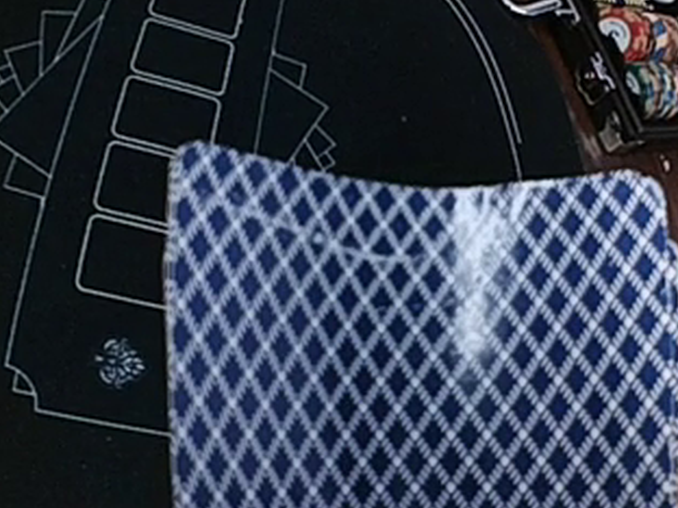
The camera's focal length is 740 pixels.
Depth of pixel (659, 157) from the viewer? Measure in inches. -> 18.3 inches or so.
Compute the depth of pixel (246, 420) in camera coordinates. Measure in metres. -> Looks like 0.069 metres.
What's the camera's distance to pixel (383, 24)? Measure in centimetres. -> I'd say 39.5 centimetres.
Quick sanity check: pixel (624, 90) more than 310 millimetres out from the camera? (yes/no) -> Yes
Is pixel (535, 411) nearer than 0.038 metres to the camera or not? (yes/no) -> No
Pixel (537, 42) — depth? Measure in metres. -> Somewhere near 0.445 metres.
